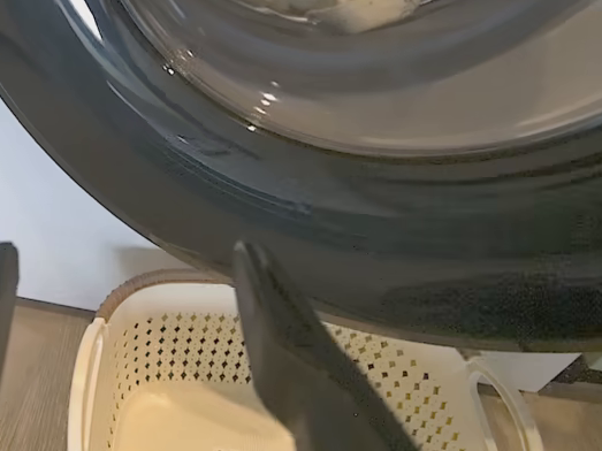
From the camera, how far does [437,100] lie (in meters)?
0.394

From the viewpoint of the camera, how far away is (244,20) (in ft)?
1.257

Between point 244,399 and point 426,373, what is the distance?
165 millimetres

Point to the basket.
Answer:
(151, 348)

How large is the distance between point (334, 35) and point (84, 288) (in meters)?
0.326

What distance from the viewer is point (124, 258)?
49.2cm

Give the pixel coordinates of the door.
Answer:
(139, 165)

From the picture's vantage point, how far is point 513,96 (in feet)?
1.288

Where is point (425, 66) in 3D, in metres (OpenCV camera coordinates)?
(0.074, -0.098, 0.378)

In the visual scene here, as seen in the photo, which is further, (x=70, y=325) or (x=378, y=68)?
(x=70, y=325)

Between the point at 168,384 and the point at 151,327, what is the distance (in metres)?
0.082

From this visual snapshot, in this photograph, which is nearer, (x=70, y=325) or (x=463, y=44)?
(x=463, y=44)

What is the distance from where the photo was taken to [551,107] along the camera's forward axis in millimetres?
394

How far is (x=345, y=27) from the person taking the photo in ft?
1.343

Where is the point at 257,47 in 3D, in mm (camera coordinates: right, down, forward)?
(-27, -114, 367)

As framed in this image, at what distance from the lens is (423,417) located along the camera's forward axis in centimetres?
52.0

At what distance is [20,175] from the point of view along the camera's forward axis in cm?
41.8

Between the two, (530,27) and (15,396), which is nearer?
(530,27)

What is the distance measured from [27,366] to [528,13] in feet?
1.665
